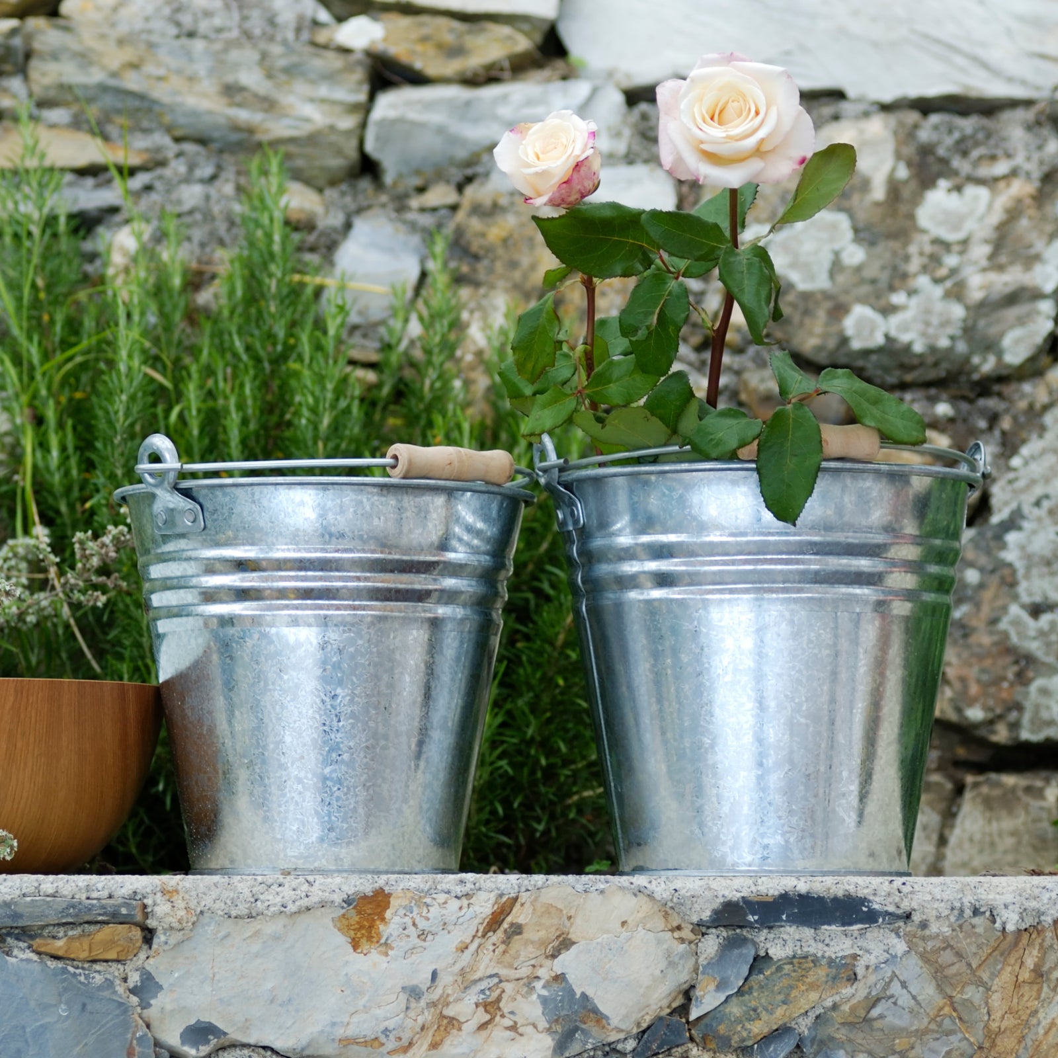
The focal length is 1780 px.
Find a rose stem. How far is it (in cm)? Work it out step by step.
Position in the image: (725, 310)
Opposite edges: (712, 405), (735, 188)
Size in pixels = sqrt((735 - 712)^2 + (405 - 188)^2) = 218 px
Actual size ≈ 15.0 cm
Depth = focal length * actual size / size in pixels = 1780 * 15.0 / 218 = 122.5 cm
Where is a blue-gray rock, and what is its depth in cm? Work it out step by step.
Position in the image: (211, 91)
Opposite edges: (30, 56), (363, 120)
Size in pixels = sqrt((363 - 30)^2 + (120 - 56)^2) = 339 px
Actual size ≈ 33.4 cm
Depth = focal length * actual size / size in pixels = 1780 * 33.4 / 339 = 175.4 cm
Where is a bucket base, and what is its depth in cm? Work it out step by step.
Position in the image: (762, 872)
Opposite edges: (618, 872), (910, 874)
Size in pixels = sqrt((910 - 618)^2 + (874 - 872)^2) = 292 px
Actual size ≈ 18.8 cm
Depth = focal length * actual size / size in pixels = 1780 * 18.8 / 292 = 114.6 cm
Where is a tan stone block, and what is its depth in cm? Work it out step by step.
Position in the image: (94, 945)
Opposite edges: (33, 949), (142, 941)
Size in pixels = sqrt((142 - 33)^2 + (949 - 941)^2) = 109 px
Actual size ≈ 6.4 cm
Depth = focal length * actual size / size in pixels = 1780 * 6.4 / 109 = 104.5 cm
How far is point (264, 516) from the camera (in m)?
1.163
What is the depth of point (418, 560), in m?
1.172
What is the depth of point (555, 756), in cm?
150.6
